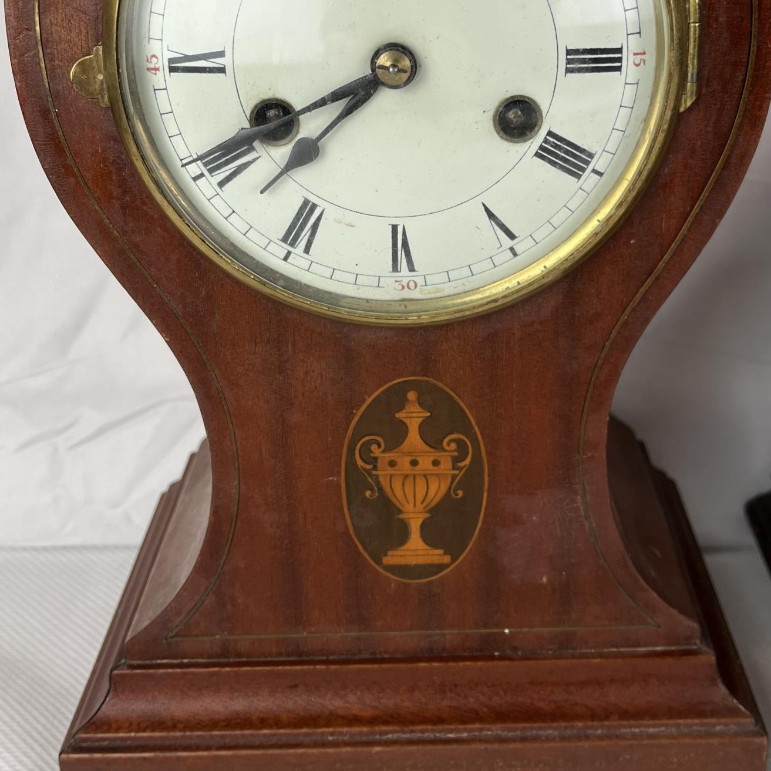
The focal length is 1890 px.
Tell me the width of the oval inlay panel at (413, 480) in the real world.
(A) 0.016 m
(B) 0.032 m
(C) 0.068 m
B
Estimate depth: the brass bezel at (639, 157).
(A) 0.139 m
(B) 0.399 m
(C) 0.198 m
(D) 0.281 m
B
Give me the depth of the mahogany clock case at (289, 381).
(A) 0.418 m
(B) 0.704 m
A
